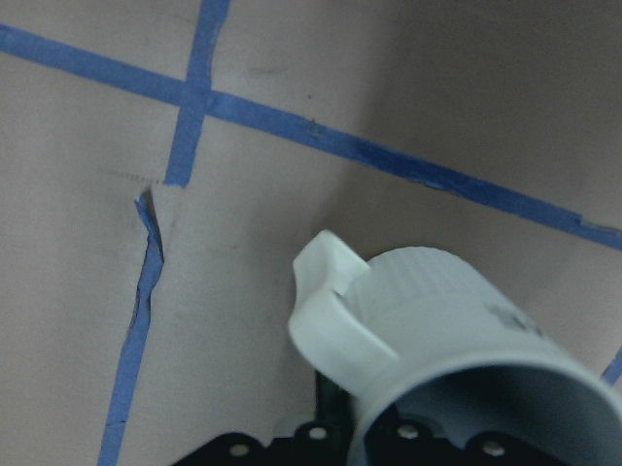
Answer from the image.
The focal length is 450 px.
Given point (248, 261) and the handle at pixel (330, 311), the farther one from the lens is point (248, 261).
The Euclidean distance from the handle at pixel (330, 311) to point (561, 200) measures 4.9 in.
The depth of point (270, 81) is 6.8 in.
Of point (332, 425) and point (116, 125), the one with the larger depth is point (116, 125).
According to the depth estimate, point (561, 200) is 7.7 in from the camera.
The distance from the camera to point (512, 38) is 6.7 in.
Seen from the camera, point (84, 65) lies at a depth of 6.6 in.
